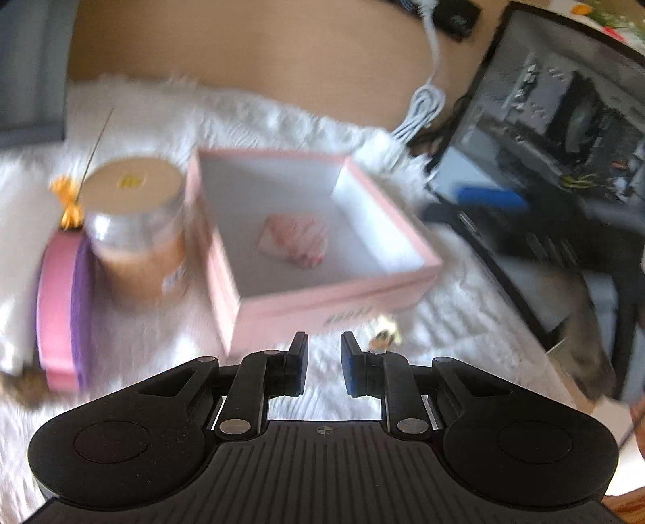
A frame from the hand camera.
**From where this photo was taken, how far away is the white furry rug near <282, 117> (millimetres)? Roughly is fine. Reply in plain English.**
Roughly 409 mm from the viewpoint.

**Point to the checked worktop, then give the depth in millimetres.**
This photo doesn't show any checked worktop.

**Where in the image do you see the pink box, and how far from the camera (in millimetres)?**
<323, 258>, 322 mm

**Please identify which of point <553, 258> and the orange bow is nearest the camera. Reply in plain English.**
Going with the orange bow.

